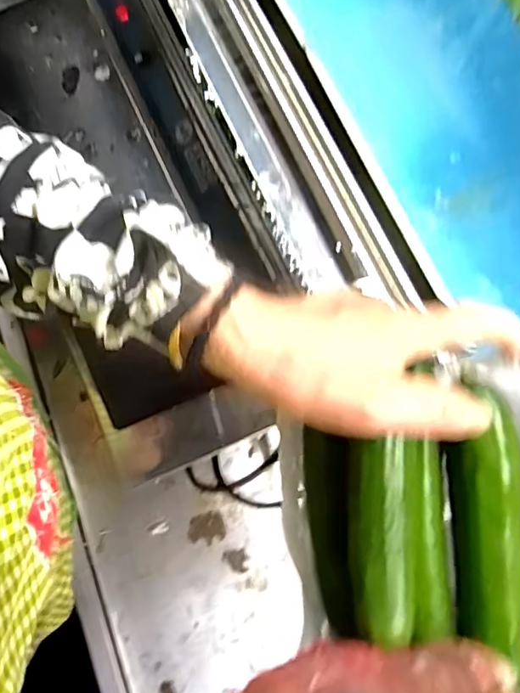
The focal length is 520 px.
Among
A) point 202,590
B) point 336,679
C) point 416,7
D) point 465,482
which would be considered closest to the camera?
point 336,679

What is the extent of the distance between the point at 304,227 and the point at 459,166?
5.10 inches

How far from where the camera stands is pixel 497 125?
430 mm

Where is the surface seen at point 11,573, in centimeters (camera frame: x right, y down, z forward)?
(-13.3, 11.7, 26.1)

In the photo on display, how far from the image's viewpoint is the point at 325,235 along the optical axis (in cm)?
39.7

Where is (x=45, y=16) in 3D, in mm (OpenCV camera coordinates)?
(-195, -302, 411)

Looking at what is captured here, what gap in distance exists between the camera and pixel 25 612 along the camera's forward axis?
0.896ft

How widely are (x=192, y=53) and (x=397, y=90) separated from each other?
6.47 inches

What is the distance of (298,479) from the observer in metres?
0.313

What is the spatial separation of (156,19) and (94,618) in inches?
20.93

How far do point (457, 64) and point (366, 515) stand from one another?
0.363 metres

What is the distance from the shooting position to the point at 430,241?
40.8cm

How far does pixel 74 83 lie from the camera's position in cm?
41.0

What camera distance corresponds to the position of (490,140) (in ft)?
1.407

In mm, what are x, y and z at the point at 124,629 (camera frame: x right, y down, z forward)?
(-135, 260, 492)

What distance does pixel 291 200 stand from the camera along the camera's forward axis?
1.284 feet

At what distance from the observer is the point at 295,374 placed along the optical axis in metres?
0.246

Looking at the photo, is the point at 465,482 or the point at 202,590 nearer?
the point at 465,482

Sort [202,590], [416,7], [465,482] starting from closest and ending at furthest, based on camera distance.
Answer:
1. [465,482]
2. [416,7]
3. [202,590]

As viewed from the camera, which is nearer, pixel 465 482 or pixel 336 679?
pixel 336 679

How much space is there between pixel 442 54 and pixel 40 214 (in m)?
0.359

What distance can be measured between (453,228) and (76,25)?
0.359m
